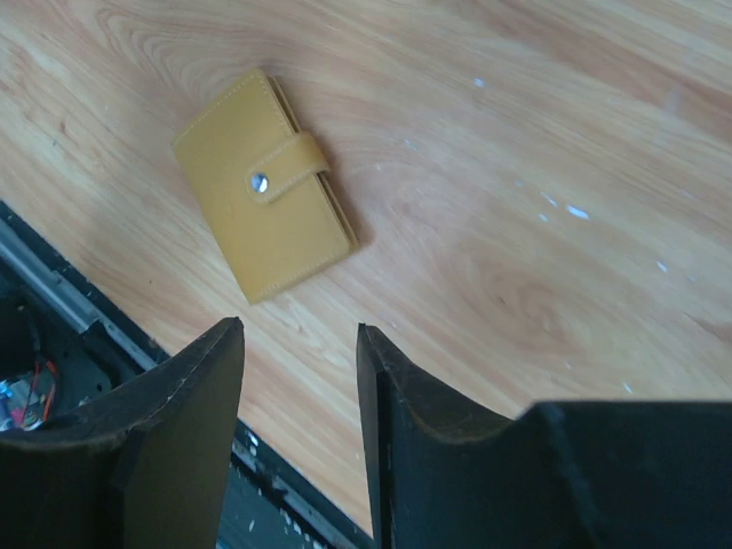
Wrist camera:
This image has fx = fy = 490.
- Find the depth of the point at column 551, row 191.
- I'd say 217 mm.
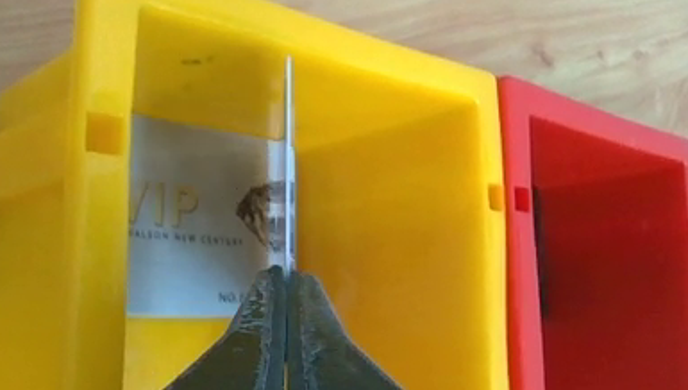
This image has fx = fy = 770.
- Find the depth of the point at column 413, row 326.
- I'd say 213 mm.
